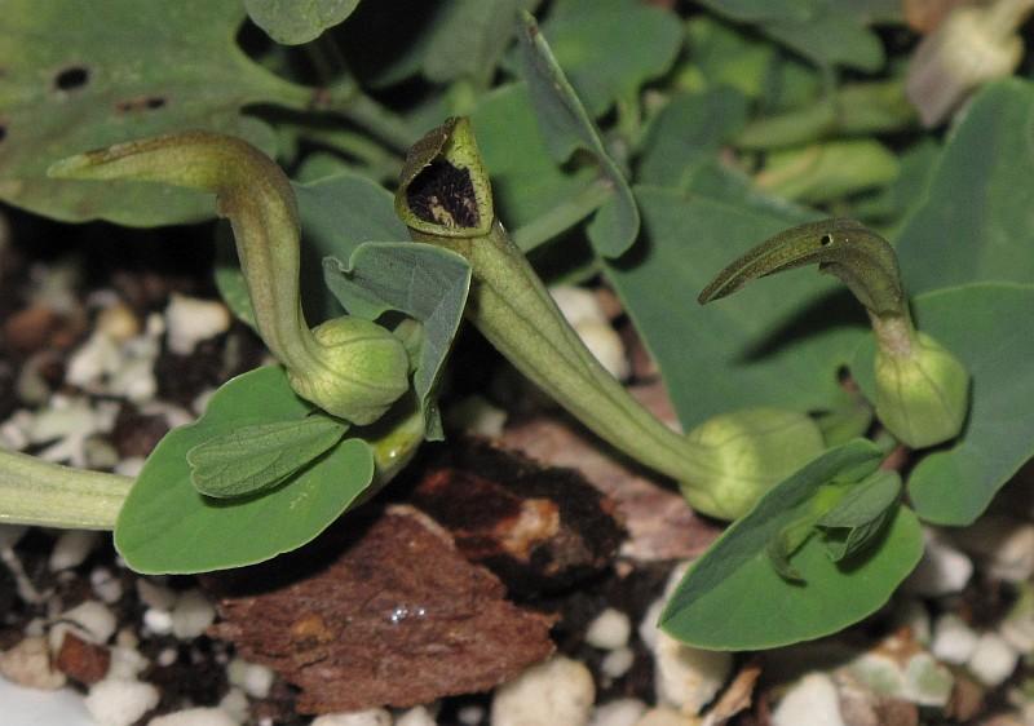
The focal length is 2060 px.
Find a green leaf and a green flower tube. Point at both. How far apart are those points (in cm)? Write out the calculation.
Green leaf: at (774, 601), depth ≈ 14.3 cm
Green flower tube: at (559, 348), depth ≈ 14.2 cm
Offset in the image plane ≈ 2.3 cm
Depth offset = 14.3 - 14.2 = 0.1 cm
Straight-line distance = sqrt(offset in the image plane^2 + depth offset^2) = sqrt(2.3^2 + 0.1^2) = 2.3 cm
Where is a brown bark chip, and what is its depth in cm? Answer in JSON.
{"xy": [380, 620], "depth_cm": 15.3}
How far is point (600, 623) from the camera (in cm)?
16.1
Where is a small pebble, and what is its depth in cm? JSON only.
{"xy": [195, 718], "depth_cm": 15.5}
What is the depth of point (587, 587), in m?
0.16
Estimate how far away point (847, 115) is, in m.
0.18
